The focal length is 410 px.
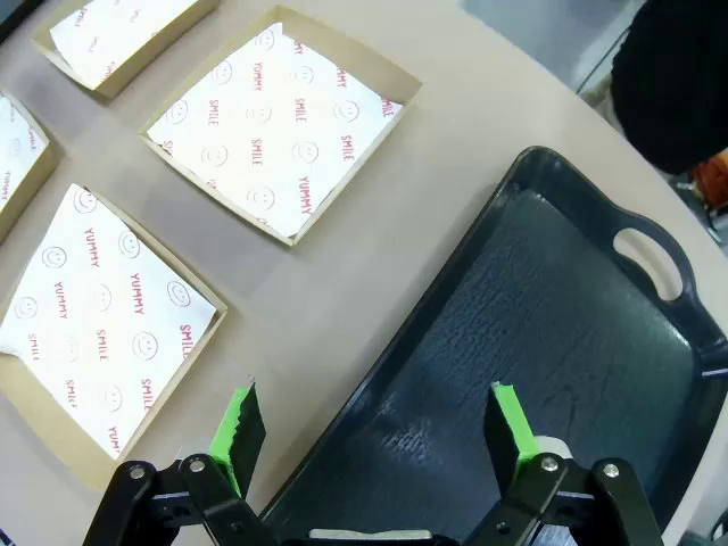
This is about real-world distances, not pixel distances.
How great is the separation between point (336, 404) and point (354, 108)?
0.663 feet

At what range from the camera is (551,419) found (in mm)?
254

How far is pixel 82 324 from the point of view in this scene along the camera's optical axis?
0.747 feet

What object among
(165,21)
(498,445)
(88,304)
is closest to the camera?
(498,445)

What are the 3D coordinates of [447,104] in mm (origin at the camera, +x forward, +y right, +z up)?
(289, 62, 137)

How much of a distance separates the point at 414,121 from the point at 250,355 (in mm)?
197

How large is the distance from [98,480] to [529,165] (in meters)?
0.355

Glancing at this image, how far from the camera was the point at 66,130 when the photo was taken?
24.6 centimetres

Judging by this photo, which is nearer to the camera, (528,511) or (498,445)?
(528,511)

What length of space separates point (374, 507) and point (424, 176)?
0.723 ft

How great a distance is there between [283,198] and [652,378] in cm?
31.5

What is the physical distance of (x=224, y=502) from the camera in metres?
0.081

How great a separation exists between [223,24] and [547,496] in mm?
364

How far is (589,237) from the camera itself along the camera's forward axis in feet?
0.924

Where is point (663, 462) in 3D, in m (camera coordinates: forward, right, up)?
(0.263, 0.255, -0.153)

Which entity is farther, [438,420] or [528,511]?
[438,420]

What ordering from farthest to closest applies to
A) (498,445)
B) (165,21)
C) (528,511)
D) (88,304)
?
(165,21) > (88,304) > (498,445) > (528,511)

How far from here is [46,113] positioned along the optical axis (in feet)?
0.806

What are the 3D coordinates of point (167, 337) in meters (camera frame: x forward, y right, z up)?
(0.236, -0.124, -0.033)

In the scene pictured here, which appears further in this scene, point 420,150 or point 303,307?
point 420,150

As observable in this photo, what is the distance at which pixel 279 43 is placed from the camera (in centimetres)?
28.0

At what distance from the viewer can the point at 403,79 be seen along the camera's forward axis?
269 millimetres

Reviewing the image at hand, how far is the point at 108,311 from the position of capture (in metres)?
0.232
